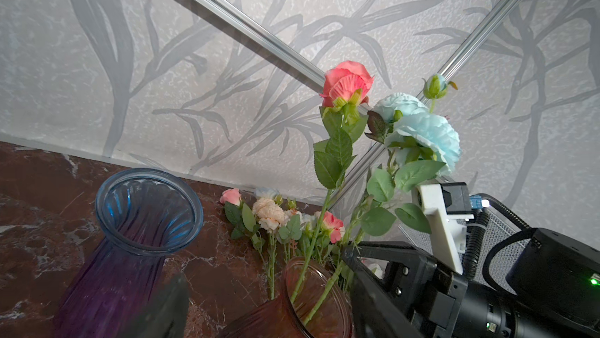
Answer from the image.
**If the purple vase at x=148, y=207 were shoved sideways into the pale blue flower at x=427, y=126, which side of the purple vase at x=148, y=207 would take the hit, right or left, as the camera sees it?**
right

**In a mirrored, selfie-style preview of this shot, which way from the reddish vase at x=268, y=335 is the pale blue flower at x=427, y=126: right or left?**
left

**Suppose the reddish vase at x=268, y=335 is to be moved into the purple vase at x=148, y=207's column of the photo. Is the needed shift toward the left?**
yes

